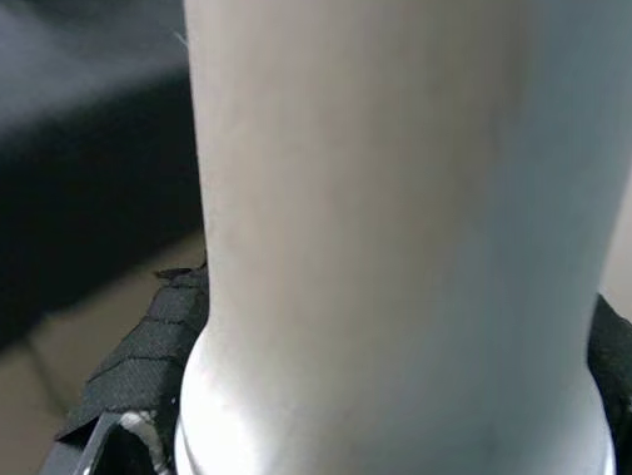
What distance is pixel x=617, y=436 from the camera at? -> Pixel x=617, y=436 sits about 2.5 inches away.
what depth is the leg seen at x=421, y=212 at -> 1.9 inches.
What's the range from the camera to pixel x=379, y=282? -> It's roughly 2.0 inches from the lens.
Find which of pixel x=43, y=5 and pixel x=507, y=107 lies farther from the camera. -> Pixel x=43, y=5, I'd say.
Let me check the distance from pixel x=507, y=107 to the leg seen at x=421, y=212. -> About 0.5 inches apart.
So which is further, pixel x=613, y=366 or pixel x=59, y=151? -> The more distant is pixel x=59, y=151.
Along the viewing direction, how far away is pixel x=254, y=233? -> I'd say 2.1 inches.
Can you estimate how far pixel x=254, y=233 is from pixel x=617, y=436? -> Best guess: 2.0 inches.
